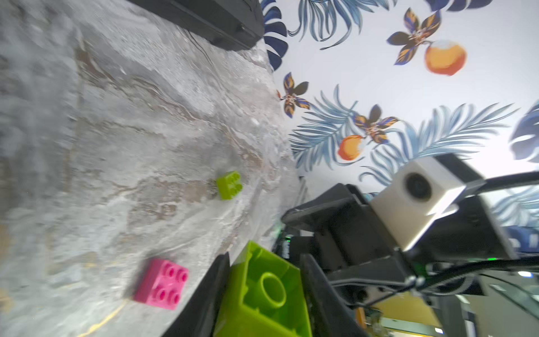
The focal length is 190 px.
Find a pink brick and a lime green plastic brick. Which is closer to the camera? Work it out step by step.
Pink brick: pixel (165, 277), depth ~ 17.1 cm
Lime green plastic brick: pixel (229, 183), depth ~ 27.2 cm
Comparison: 17.1 < 27.2
Closer: pink brick
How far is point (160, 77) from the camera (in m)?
0.214
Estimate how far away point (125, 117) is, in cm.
17.4
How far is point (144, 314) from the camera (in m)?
0.166
